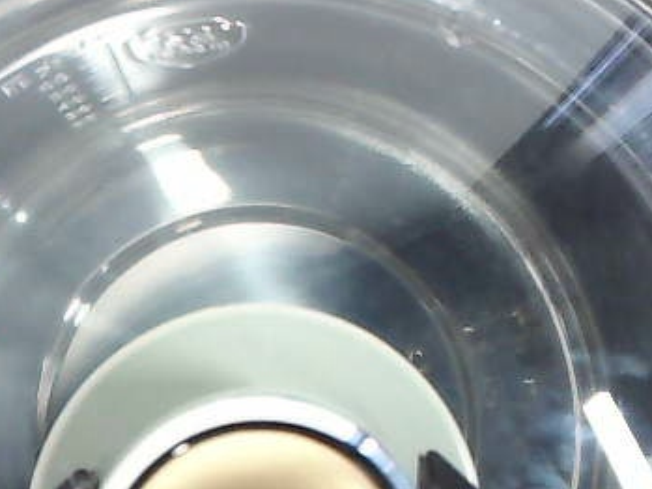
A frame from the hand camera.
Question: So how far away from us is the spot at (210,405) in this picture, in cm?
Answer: 9.7cm.

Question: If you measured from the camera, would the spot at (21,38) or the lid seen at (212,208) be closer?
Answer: The spot at (21,38).

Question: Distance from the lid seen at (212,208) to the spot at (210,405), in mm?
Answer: 158mm.

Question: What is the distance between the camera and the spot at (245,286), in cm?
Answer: 26.0cm.

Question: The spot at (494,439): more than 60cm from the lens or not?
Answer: No.

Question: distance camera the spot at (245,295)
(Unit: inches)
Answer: 10.2in.

